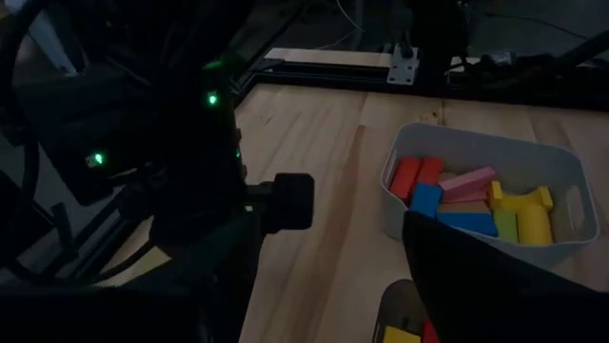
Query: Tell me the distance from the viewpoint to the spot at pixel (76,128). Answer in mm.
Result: About 174 millimetres
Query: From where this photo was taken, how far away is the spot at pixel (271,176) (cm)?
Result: About 47.2 centimetres
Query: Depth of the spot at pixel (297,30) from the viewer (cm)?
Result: About 324.0 centimetres
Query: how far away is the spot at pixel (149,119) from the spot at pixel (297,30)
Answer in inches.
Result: About 133.1 inches
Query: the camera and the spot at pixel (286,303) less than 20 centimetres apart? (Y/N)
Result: N
